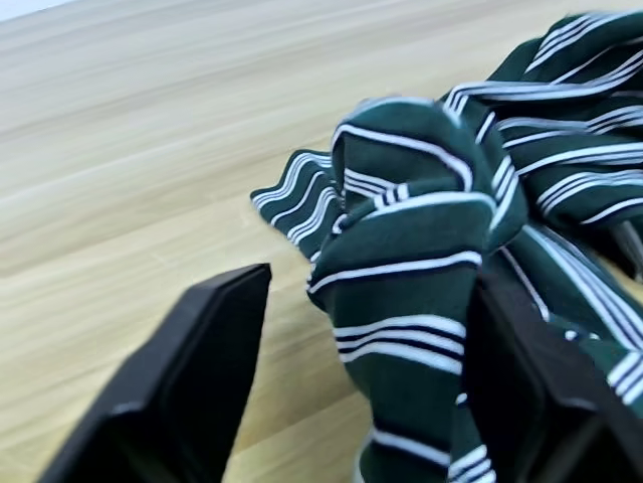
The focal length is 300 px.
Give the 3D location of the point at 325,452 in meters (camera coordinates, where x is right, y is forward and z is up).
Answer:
(-0.001, 0.104, -0.066)

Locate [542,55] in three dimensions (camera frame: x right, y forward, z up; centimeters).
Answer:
(11.1, 15.8, 10.5)

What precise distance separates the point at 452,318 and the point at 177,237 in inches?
5.73

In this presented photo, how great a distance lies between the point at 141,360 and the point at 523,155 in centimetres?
17.2

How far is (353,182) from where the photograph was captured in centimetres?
9.2

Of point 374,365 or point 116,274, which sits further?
point 116,274

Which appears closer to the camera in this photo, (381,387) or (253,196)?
(381,387)

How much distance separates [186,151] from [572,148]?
0.219 m

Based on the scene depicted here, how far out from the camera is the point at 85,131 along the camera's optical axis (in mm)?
224

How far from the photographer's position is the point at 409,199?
0.074 m

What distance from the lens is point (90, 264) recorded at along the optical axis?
0.501 feet

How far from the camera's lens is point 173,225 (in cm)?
16.6

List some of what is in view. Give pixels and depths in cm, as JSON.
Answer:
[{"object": "T-shirt", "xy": [412, 262], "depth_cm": 6.8}]

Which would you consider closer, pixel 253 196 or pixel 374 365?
pixel 374 365

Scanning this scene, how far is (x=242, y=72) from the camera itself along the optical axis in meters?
0.265

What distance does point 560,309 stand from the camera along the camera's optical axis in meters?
0.123

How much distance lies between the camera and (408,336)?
6.7 cm
